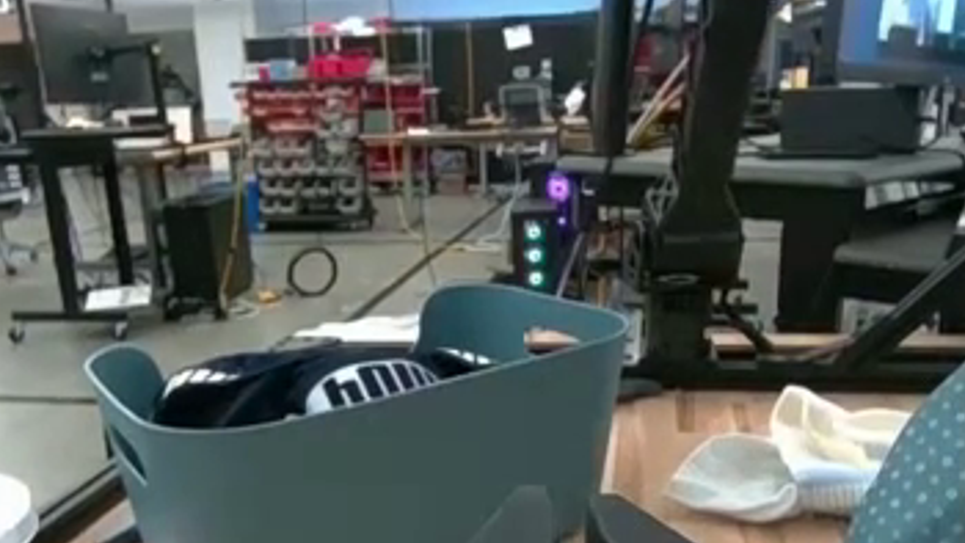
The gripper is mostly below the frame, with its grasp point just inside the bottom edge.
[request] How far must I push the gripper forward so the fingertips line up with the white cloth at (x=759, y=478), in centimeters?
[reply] 35.1 cm
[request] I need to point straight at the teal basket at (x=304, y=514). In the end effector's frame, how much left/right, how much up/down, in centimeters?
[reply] 8.3 cm left, 11.7 cm down
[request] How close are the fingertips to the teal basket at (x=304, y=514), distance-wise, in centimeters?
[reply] 25.7 cm
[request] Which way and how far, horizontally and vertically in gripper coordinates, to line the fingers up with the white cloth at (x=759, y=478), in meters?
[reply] 0.140 m right, 0.170 m down
